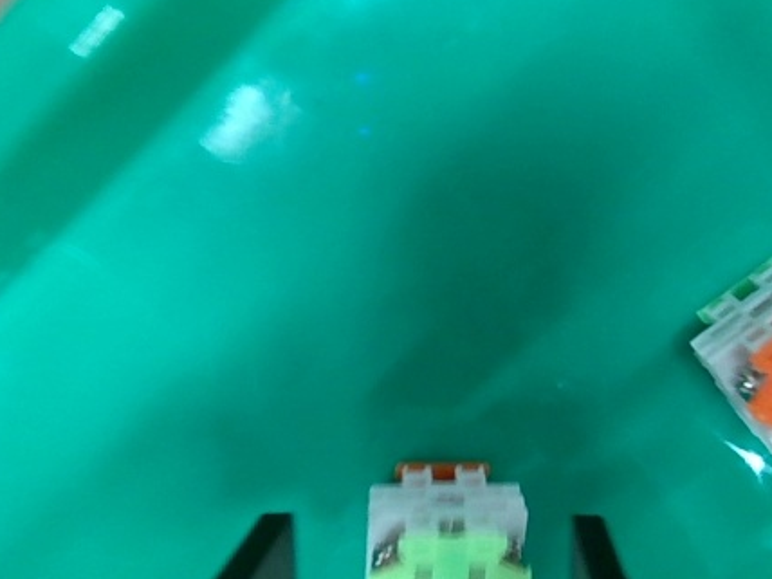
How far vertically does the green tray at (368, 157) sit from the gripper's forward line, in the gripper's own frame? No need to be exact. Up: 0.09 meters.
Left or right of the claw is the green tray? Left.
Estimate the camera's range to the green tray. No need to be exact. 0.15 meters.
